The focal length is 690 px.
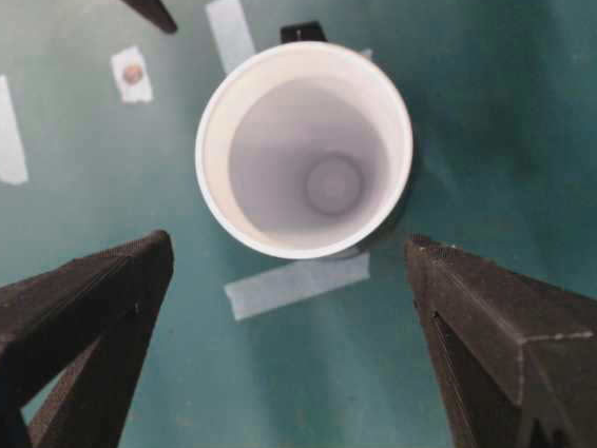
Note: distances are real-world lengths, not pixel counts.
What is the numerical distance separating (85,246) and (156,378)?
78mm

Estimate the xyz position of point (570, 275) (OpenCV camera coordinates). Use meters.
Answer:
(0.119, 0.023, 0.301)

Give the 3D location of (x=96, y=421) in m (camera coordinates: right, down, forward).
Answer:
(-0.036, 0.035, 0.122)

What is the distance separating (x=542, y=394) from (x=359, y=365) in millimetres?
231

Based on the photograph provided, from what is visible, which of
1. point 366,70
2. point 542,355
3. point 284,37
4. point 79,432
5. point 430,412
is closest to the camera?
point 542,355

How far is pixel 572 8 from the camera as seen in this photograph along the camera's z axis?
12.44 inches

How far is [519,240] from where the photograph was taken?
307 millimetres

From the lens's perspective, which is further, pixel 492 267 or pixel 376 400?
pixel 376 400

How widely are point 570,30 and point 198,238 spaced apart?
19.9 cm

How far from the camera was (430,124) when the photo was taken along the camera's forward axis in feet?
1.057

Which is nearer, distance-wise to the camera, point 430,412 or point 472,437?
point 472,437

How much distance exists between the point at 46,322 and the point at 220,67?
265mm

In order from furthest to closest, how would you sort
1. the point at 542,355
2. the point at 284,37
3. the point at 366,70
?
the point at 284,37 → the point at 366,70 → the point at 542,355

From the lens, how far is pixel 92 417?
0.395 ft

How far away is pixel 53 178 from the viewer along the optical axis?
36.0 centimetres

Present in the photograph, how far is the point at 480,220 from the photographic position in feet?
1.023

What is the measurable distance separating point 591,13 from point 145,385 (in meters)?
0.273

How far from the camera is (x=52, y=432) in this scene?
0.380ft

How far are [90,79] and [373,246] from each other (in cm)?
17.5

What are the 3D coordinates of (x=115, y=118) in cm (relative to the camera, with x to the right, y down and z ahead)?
(-9.5, -5.5, 35.7)

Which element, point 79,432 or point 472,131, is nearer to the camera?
point 79,432

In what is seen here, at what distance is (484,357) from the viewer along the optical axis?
10.8 centimetres

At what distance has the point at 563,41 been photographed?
31.5 cm
